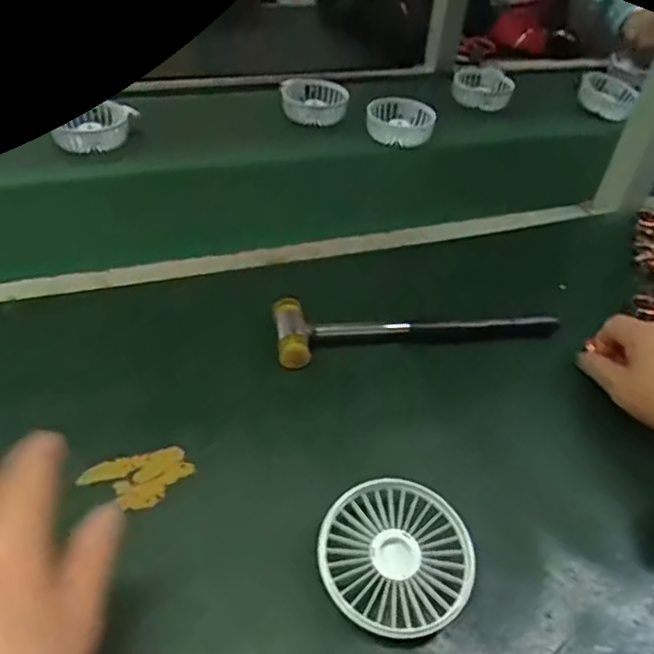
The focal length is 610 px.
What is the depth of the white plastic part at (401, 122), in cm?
78.6
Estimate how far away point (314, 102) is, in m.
0.794
